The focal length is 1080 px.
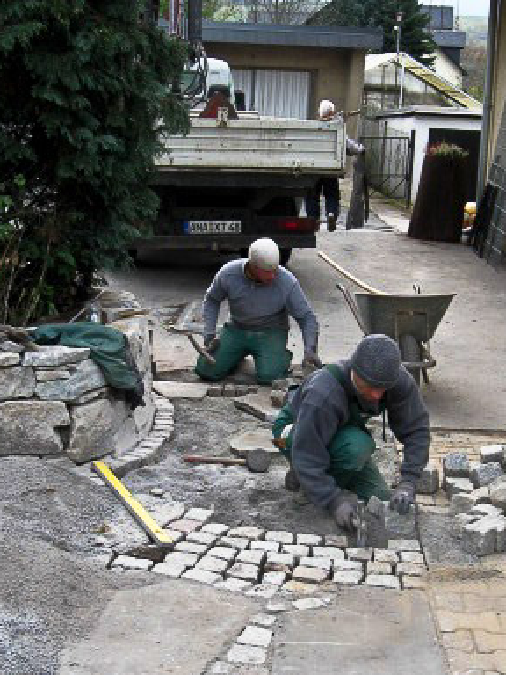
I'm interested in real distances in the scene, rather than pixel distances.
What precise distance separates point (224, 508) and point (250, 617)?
1157 mm

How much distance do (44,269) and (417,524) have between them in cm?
275

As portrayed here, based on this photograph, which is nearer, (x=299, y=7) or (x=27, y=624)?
(x=27, y=624)

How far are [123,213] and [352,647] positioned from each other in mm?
3578

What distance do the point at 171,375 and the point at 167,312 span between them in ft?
8.39

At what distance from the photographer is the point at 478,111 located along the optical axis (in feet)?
73.2

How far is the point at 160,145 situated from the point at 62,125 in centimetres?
96

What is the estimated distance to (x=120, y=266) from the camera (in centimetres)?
722

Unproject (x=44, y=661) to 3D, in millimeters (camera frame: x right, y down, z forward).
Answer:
(-783, 1219, 4041)

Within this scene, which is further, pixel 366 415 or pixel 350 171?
pixel 350 171

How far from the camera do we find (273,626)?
4498mm

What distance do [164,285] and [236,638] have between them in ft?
26.6

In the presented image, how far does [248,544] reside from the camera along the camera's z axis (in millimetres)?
5251

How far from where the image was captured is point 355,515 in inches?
208

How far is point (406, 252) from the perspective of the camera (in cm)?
1467

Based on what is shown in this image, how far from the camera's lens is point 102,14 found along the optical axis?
6535mm

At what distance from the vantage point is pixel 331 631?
176 inches

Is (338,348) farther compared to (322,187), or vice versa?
(322,187)

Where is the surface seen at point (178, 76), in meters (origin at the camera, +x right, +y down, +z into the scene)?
(-0.49, -1.72, 7.15)

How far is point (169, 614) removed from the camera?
4527mm

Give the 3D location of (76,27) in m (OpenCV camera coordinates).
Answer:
(-1.03, -1.80, 6.33)

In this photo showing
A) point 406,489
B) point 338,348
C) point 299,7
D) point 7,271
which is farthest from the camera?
point 299,7

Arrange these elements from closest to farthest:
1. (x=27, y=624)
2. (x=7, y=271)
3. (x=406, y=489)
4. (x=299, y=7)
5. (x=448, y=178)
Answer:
(x=27, y=624) → (x=406, y=489) → (x=7, y=271) → (x=448, y=178) → (x=299, y=7)
